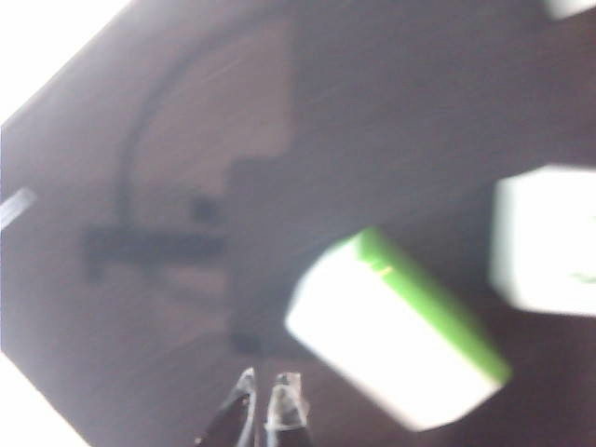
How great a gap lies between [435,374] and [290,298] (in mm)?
52

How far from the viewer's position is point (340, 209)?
5.04 inches

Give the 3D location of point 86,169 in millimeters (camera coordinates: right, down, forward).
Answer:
(-70, -18, 135)

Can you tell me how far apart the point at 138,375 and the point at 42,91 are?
0.099 metres

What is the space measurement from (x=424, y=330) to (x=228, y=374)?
0.250ft

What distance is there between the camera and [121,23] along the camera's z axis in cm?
12.4

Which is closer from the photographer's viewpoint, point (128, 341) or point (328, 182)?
point (328, 182)

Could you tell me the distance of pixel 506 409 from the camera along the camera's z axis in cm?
13.6

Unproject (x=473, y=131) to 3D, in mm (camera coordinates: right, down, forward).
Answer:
(47, -26, 119)

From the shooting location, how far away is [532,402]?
0.134 meters

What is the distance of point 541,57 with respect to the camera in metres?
0.113

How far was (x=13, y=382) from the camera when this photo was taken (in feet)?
0.518

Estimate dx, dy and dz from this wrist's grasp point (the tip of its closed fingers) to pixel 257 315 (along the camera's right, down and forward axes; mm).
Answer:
(-7, -8, 44)

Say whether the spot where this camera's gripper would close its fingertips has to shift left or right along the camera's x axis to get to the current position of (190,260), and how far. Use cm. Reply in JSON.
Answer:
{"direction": "left", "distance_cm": 2.8}

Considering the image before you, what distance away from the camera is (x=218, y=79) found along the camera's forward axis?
0.124 metres

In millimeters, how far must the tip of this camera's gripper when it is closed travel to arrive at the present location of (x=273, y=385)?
53

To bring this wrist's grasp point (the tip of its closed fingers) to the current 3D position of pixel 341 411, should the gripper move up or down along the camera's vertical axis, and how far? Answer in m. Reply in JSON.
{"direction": "down", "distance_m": 0.025}

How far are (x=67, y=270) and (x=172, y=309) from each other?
38 millimetres

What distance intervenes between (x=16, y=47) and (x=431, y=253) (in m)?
0.143

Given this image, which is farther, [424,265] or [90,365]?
[90,365]

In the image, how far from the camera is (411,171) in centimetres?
12.3

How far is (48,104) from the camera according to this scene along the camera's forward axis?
0.132m

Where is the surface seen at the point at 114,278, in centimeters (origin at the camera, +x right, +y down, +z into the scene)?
(-6.4, 1.8, 14.3)

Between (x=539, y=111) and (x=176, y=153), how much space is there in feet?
0.344
